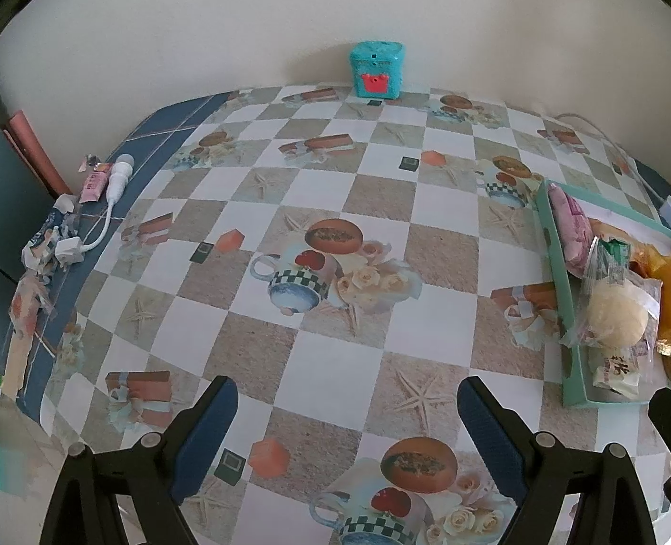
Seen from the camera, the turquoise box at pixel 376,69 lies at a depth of 361 mm.
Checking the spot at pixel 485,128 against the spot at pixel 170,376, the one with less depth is the spot at pixel 170,376.
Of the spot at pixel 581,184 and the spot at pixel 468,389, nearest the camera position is the spot at pixel 468,389.
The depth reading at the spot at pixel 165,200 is 338 mm.
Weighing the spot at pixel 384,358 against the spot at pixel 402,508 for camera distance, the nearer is the spot at pixel 402,508.
